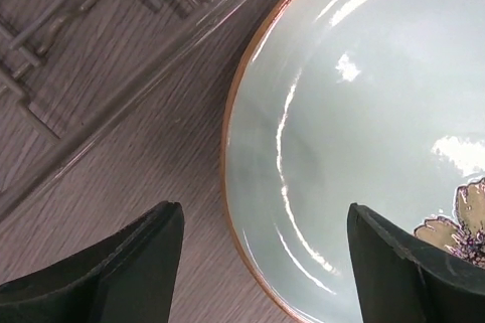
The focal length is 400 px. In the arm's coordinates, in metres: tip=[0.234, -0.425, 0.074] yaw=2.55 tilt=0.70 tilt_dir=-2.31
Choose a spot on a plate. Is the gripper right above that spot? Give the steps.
Plate: at (415, 85)
Spot straight below the gripper: (260, 205)
Gap right in the image ≈ 0.075 m
Gap up in the image ≈ 0.050 m
Image right, in the arm's axes = (cos(yaw), sin(yaw)) = (cos(2.55), sin(2.55)) = (-0.830, 0.558)
Image up, in the arm's axes = (-sin(yaw), cos(yaw)) = (-0.558, -0.830)
Move = gap right · image right + gap up · image up = 0.075 · (-0.830, 0.558) + 0.050 · (-0.558, -0.830) = (-0.090, 0.000) m
Target = tip + move = (0.234, -0.425) + (-0.090, 0.000) = (0.144, -0.425) m
Distance to move = √((-0.090)² + 0.000²) = 0.090 m
Lined up (within 0.02 m)? 0.090 ≥ 0.02, so no
